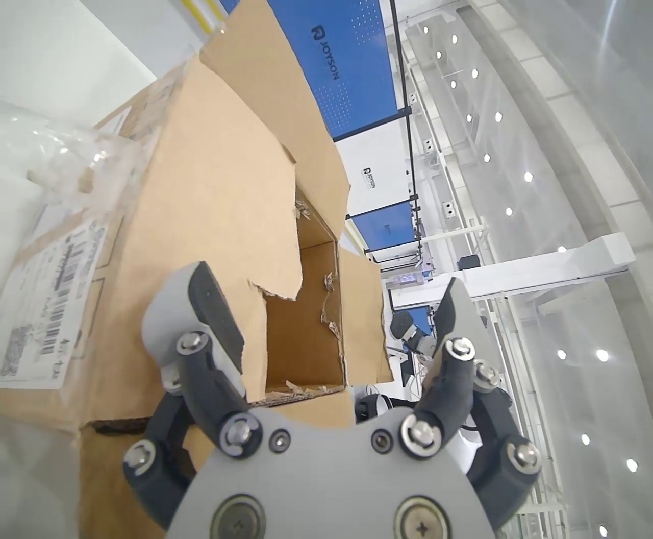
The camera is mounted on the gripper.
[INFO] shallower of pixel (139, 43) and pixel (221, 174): pixel (221, 174)
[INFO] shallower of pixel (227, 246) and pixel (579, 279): pixel (227, 246)
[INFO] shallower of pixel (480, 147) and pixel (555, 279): pixel (555, 279)
